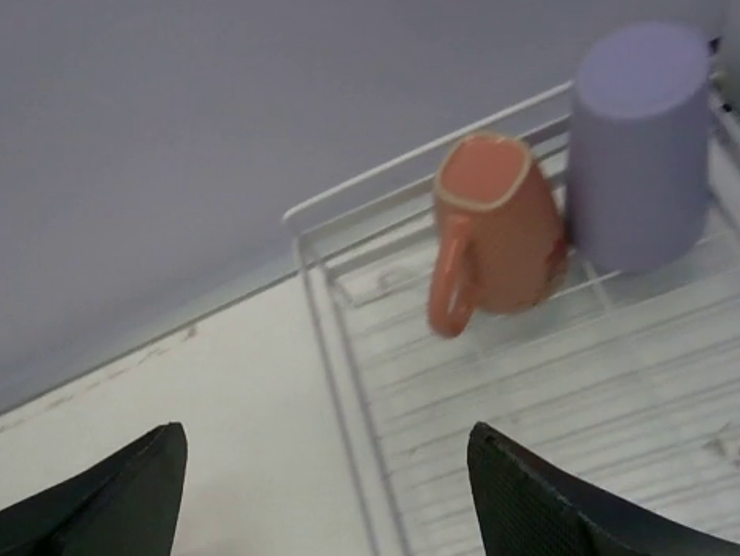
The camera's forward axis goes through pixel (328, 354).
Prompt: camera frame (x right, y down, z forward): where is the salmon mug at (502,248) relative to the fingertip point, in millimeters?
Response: [101, -78, 206]

